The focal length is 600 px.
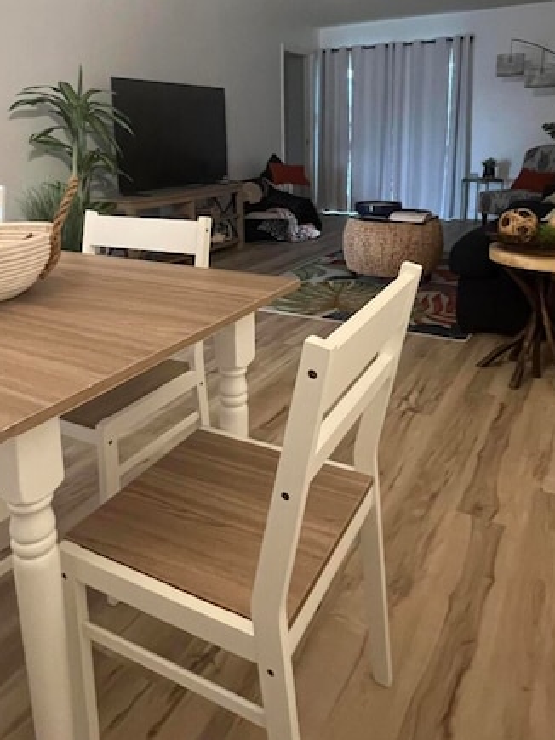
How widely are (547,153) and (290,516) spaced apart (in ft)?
19.1

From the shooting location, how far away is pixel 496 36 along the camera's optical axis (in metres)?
5.86

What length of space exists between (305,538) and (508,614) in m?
0.73

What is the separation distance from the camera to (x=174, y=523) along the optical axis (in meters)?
1.00

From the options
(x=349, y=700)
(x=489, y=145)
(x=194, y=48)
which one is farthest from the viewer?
(x=489, y=145)

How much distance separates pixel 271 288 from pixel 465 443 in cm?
116

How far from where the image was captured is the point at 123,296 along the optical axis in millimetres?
1164

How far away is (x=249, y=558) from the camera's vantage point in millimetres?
933

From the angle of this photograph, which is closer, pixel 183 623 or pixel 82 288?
pixel 183 623

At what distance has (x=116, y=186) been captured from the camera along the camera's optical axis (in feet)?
14.5

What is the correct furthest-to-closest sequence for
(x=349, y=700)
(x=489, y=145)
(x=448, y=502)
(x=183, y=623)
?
(x=489, y=145)
(x=448, y=502)
(x=349, y=700)
(x=183, y=623)

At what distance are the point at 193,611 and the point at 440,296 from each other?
10.1ft

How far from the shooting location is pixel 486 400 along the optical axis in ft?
7.92

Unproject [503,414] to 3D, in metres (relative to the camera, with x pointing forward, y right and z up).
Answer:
(2.32, 0.83, -0.13)

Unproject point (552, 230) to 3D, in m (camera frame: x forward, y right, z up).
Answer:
(2.31, 1.07, 0.56)

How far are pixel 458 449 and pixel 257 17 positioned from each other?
5.19 meters

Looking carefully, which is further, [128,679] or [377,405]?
[128,679]

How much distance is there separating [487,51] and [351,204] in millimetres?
2275

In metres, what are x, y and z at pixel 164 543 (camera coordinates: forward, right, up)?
(0.96, -0.17, -0.25)

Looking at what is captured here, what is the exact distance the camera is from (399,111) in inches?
256

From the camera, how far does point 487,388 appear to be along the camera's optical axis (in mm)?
2510

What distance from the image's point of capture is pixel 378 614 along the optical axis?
1.26 m

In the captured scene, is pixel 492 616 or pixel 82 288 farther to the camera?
pixel 492 616
